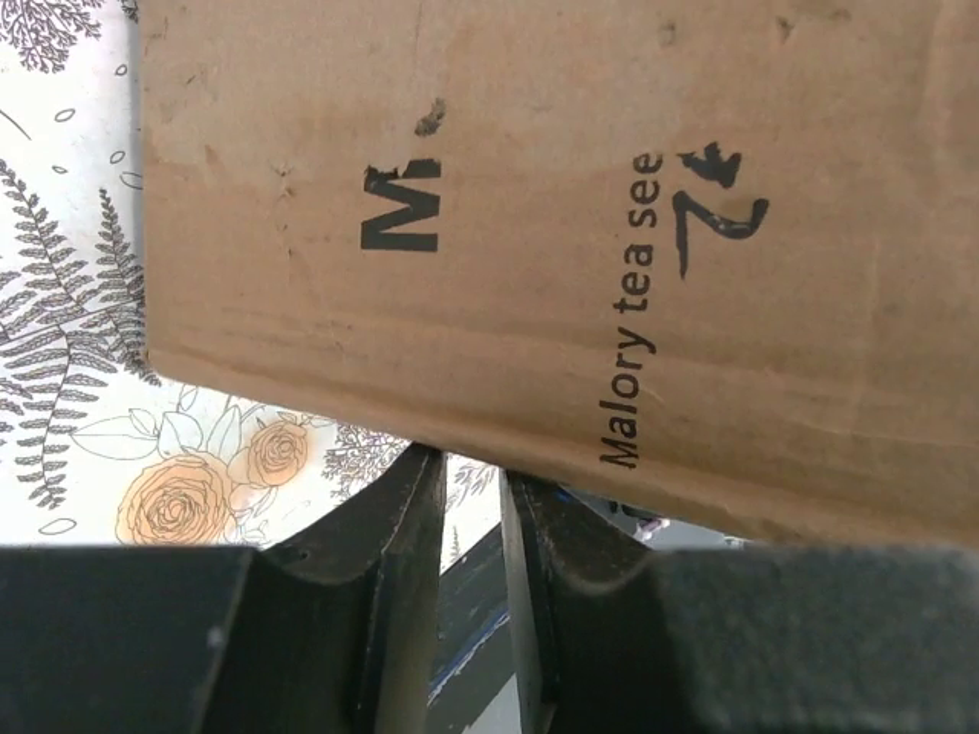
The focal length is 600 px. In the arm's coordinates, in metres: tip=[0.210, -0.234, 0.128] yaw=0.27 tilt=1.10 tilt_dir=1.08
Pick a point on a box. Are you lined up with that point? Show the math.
Box: pixel (634, 251)
Spot straight below the gripper: (231, 390)
Gap right in the image ≈ -0.028 m, after correcting for the viewing angle (in raw pixels, the point is right of the landing spot)
Gap up in the image ≈ 0.046 m
Image right, in the arm's axes = (cos(yaw), sin(yaw)) = (cos(0.27), sin(0.27)) = (0.964, 0.267)
Image up, in the arm's axes = (-sin(yaw), cos(yaw)) = (-0.267, 0.964)
Move = gap right × image right + gap up × image up = -0.028 × (0.964, 0.267) + 0.046 × (-0.267, 0.964) = (-0.039, 0.037) m
New position = tip + move = (0.210, -0.234) + (-0.039, 0.037) = (0.171, -0.197) m
Distance to move = √((-0.039)² + 0.037²) = 0.054 m
Lined up (within 0.02 m)? 0.054 ≥ 0.02, so no
